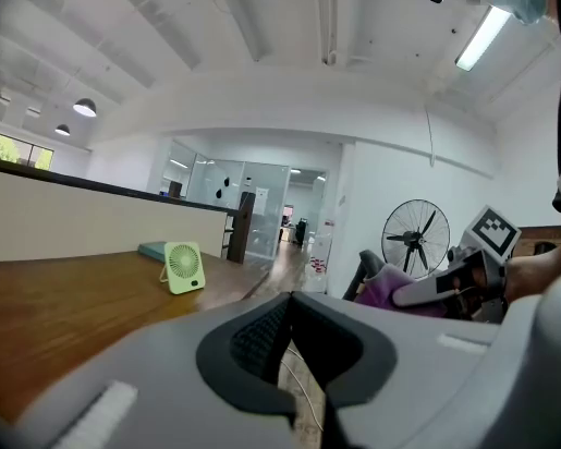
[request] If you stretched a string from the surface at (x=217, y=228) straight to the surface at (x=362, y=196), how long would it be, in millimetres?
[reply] Approximately 1597 mm.
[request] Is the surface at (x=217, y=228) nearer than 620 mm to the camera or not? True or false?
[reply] False.
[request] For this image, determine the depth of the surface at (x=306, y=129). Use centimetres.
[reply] Approximately 187.6 cm.
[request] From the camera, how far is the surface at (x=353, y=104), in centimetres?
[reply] Approximately 174.3 cm.
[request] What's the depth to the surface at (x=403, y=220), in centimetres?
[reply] Approximately 138.7 cm.
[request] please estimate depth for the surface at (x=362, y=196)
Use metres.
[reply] Approximately 1.779 m.
